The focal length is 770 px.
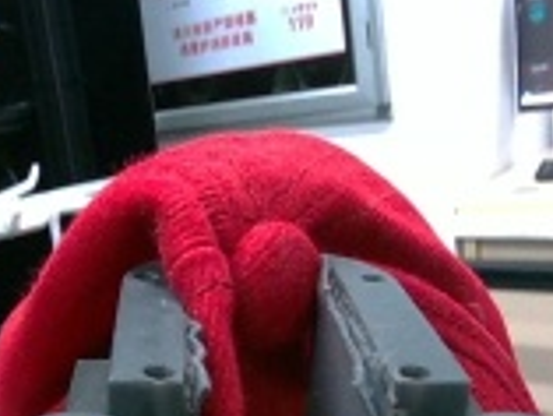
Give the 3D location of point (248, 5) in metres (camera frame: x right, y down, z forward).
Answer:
(-0.061, -0.398, 1.555)

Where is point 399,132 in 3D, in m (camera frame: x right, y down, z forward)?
(0.220, -0.136, 1.456)

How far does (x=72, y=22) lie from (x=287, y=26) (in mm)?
416

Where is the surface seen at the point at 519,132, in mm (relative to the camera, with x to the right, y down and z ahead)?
(514, -158, 1732)

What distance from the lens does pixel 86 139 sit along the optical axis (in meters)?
1.524

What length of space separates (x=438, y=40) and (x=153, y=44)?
607 mm

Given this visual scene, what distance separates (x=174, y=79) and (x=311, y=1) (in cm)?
37.3

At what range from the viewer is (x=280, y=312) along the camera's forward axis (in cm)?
11.3

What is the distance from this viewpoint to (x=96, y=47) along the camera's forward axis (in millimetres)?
1560

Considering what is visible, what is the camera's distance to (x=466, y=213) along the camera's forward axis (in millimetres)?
1436

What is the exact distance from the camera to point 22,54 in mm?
1471

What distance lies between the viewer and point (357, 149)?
1511 mm

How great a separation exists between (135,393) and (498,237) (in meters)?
1.378

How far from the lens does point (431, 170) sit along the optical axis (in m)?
1.472

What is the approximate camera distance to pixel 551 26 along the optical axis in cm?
165.6

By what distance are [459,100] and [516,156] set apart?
251 mm

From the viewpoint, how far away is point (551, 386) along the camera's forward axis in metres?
1.471
